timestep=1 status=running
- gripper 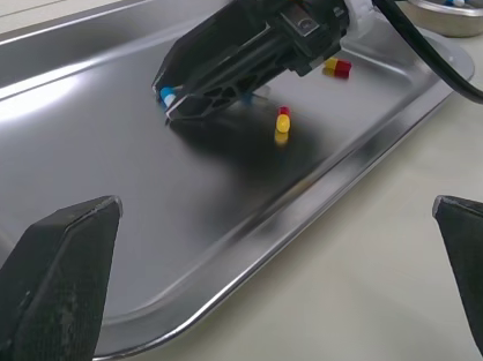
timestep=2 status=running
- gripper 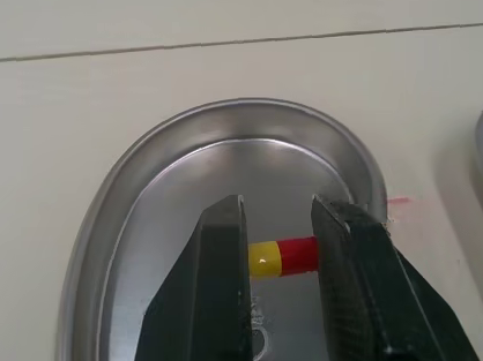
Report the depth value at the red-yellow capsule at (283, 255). Approximately 9.4 cm.
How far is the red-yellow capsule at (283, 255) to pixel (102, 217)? Approximately 10.2 cm.
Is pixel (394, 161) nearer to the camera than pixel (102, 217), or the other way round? Pixel (102, 217).
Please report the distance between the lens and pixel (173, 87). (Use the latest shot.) Approximately 24.2 cm.
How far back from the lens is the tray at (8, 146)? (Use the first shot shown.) Approximately 21.7 cm.
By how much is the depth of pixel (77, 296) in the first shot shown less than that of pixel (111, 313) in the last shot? 8.8 cm.
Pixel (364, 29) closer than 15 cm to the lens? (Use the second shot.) No.
